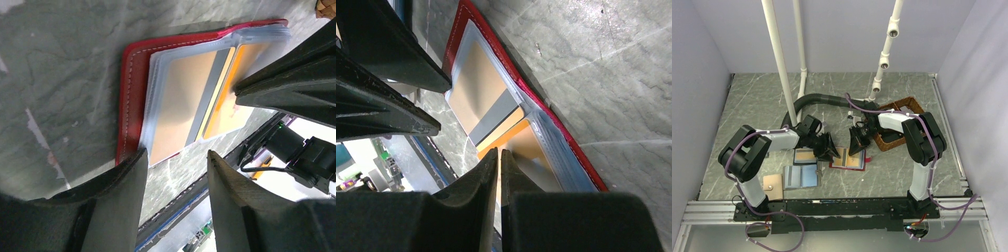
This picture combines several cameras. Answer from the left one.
Between the orange card @ [226, 107] and point [171, 146], what's the distance? 6 centimetres
camera to the tan card @ [180, 100] distance pls 14 centimetres
Say whether the orange card @ [226, 107] sits closer to the lens than point [320, 130] does. yes
Range to point [17, 210]? 4 centimetres
What's the 3D distance the tan card @ [180, 100] to point [79, 69]? 6 centimetres
Point [0, 104] — depth? 8 centimetres
Pick the farther one: point [79, 69] or point [222, 161]. point [222, 161]
Measure how far point [156, 178] and point [17, 210] are from each other. 17 centimetres
